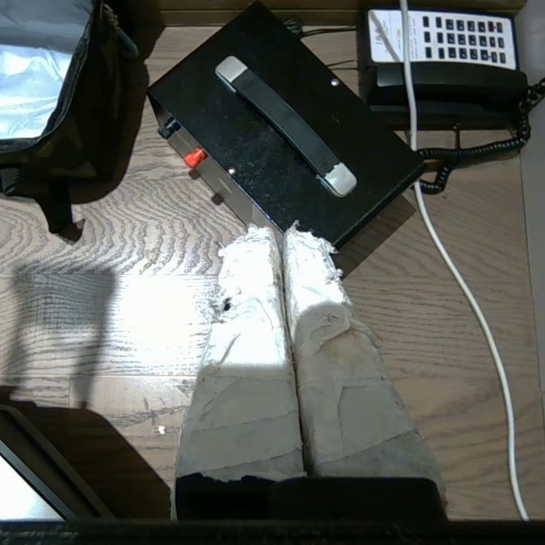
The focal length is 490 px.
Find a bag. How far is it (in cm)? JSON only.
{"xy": [83, 144], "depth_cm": 57.2}
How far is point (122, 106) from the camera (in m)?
0.683
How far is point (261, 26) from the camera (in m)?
0.561
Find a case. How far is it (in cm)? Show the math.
Position in the image: (235, 151)
Edges: (197, 48), (365, 224)
Size in pixels = sqrt((365 - 197)^2 + (224 - 48)^2) = 243 px
Real size: about 27.6 cm
Distance from the camera = focal length * real size / size in pixels = 490 * 27.6 / 243 = 55.7 cm
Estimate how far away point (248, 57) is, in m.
0.551
